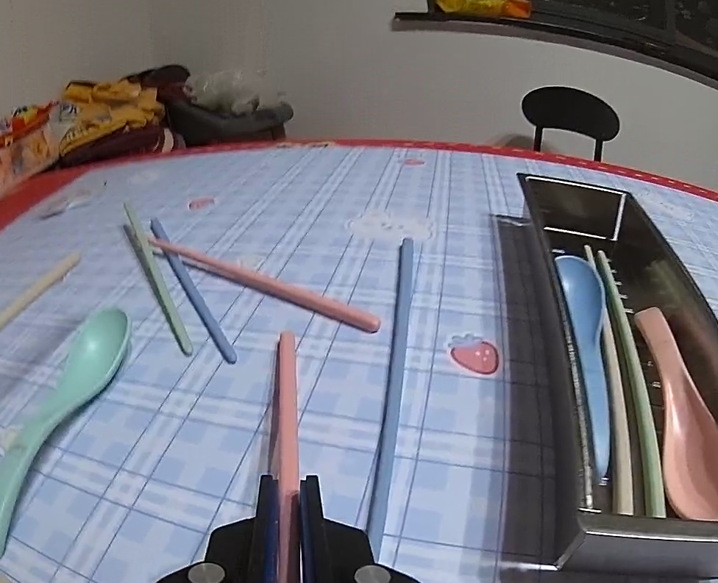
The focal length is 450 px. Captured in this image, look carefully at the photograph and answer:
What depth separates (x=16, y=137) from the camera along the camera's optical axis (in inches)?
25.16

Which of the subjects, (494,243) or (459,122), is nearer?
(494,243)

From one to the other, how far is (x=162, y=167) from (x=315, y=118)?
2.609 feet

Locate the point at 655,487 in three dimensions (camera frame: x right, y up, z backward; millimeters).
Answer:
(121, -68, -138)

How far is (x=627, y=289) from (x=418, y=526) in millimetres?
219

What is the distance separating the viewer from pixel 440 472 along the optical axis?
0.161 meters

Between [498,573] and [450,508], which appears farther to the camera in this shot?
[450,508]

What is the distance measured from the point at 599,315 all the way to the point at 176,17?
56.04 inches

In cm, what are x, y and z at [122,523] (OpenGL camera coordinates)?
(-8.9, -8.7, -13.9)

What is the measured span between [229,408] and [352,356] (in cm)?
6.4

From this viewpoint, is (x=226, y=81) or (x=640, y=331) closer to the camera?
(x=640, y=331)

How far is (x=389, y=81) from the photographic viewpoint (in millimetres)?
1179

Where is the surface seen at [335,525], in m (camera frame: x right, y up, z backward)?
(-0.004, -0.053, -0.093)

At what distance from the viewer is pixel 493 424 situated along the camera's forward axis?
0.588 ft

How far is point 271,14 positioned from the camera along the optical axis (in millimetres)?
1113

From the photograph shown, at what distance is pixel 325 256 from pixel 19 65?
1.001 m

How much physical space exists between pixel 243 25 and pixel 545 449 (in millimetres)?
1349

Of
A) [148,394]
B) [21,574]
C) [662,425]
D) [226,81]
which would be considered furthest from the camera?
[226,81]

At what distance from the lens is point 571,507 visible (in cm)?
11.7

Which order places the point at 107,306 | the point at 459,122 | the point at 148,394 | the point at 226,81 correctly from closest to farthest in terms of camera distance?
1. the point at 148,394
2. the point at 107,306
3. the point at 226,81
4. the point at 459,122

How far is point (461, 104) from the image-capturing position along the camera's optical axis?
1.175 metres

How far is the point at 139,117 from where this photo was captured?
2.771ft

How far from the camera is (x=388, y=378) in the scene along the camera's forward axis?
0.205 meters
